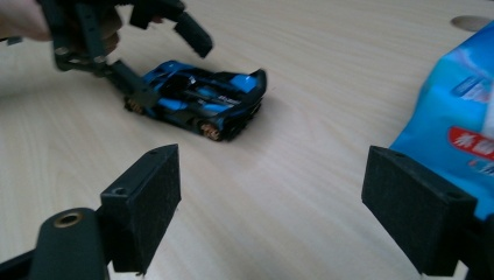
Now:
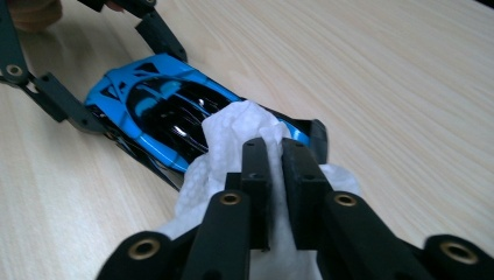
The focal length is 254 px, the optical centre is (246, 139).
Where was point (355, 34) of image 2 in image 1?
[298, 26]
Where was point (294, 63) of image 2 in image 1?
[253, 52]
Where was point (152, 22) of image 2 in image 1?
moved
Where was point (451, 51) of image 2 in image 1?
[371, 22]
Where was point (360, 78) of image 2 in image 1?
[300, 51]
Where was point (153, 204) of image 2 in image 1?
[167, 136]
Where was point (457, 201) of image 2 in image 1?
[366, 102]
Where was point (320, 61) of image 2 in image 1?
[272, 47]
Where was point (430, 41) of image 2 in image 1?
[355, 19]
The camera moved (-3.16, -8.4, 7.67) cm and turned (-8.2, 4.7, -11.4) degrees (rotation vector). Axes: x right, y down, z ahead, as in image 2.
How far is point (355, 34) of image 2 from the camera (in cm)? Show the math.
In image 1: (298, 26)
Lens distortion: small
Without the rotation = (298, 26) rotated by (8.2, -4.7, 11.4) degrees = (306, -6)
Parallax in x = 306 - 355 = -49 px
Pixels from centre = 306 - 246 = 60 px
Depth = (focal length · move right - pixels from centre · move ahead) / parallax = (254 · (-3.16) - 60 · 7.67) / (-49) = (-802.64 - 460.2) / (-49) = -1262.84 / (-49) = 25.8 cm
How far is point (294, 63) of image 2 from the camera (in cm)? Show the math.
In image 1: (253, 52)
Lens distortion: small
Without the rotation = (253, 52) rotated by (8.2, -4.7, 11.4) degrees = (254, 11)
Parallax in y = 11 - 63 = -52 px
Pixels from centre = 11 - 139 = -128 px
Depth = (focal length · move down - pixels from centre · move ahead) / parallax = (254 · (-8.4) - (-128) · 7.67) / (-52) = (-2133.6 - (-981.76)) / (-52) = -1151.84 / (-52) = 22.2 cm
